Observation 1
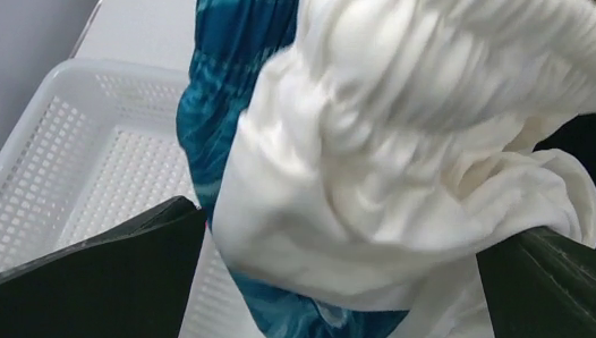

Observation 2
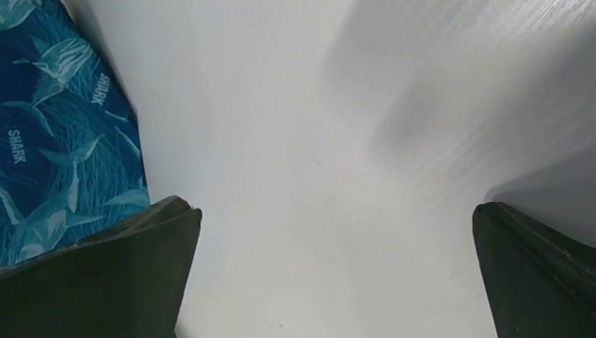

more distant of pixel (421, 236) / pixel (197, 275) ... Pixel (197, 275).
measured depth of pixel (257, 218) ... 27.8 cm.
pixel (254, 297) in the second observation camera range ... 32.7 cm.
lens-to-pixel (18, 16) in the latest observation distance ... 34.8 cm.
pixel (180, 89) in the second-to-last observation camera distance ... 57.6 cm.
